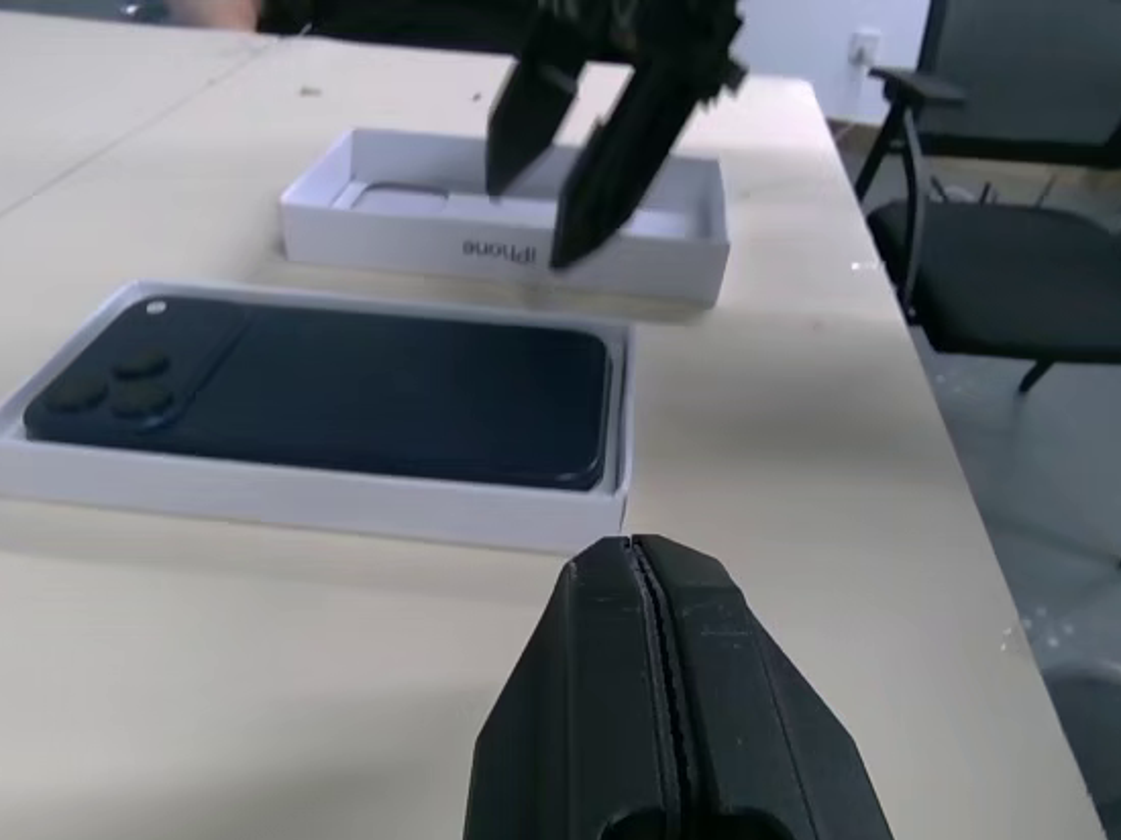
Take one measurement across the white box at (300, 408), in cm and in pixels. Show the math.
Actual size ≈ 16.3 cm
Opposite edges: (27, 381), (631, 441)
Size in the image = √((631 - 27)² + (441 - 381)²) = 607 px
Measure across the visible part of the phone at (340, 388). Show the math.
Actual size ≈ 14.9 cm
Opposite edges: (70, 364), (608, 413)
Size in the image = √((608 - 70)² + (413 - 364)²) = 540 px
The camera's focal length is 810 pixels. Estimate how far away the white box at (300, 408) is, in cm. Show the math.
Depth = focal length × actual size / size in the image = 810 × 16.3 / 607 = 21.8 cm
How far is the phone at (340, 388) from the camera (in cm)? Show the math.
Depth = focal length × actual size / size in the image = 810 × 14.9 / 540 = 22.4 cm
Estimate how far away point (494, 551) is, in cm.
20.1
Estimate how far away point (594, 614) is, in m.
0.075
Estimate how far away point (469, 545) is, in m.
0.202
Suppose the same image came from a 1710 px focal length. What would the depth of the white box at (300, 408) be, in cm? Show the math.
Depth = focal length × actual size / size in the image = 1710 × 16.3 / 607 = 45.9 cm
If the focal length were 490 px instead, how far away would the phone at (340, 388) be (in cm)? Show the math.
Depth = focal length × actual size / size in the image = 490 × 14.9 / 540 = 13.5 cm
